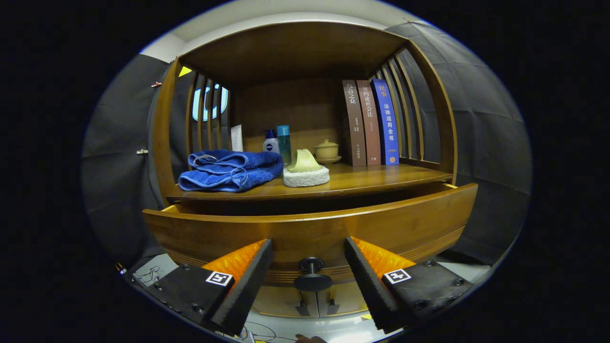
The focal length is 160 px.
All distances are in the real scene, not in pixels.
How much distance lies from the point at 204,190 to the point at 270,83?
49.7 centimetres

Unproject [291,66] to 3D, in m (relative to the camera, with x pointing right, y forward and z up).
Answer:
(-0.053, 0.361, 0.396)

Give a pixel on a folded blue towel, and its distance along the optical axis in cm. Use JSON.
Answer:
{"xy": [230, 170], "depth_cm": 24.2}

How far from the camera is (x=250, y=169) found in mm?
264

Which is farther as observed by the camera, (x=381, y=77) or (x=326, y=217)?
(x=381, y=77)

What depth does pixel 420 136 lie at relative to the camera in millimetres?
274

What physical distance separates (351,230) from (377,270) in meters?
0.06

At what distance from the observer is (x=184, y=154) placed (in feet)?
2.65

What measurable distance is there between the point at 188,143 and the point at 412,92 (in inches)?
21.26

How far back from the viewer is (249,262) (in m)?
0.09

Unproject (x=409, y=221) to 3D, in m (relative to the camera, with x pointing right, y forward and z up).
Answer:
(0.113, 0.142, -0.056)

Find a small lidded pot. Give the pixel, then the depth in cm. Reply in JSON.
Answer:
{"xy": [327, 150], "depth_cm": 43.3}

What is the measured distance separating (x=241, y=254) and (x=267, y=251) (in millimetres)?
26

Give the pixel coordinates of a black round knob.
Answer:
[312, 276]

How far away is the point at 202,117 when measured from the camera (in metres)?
0.32

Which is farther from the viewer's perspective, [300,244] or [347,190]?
[347,190]

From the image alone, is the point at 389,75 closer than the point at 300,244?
No

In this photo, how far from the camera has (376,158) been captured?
0.37 metres

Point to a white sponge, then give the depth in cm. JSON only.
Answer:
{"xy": [306, 169], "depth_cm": 23.4}

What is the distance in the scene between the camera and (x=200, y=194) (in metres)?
0.22

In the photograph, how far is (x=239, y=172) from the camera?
253 millimetres
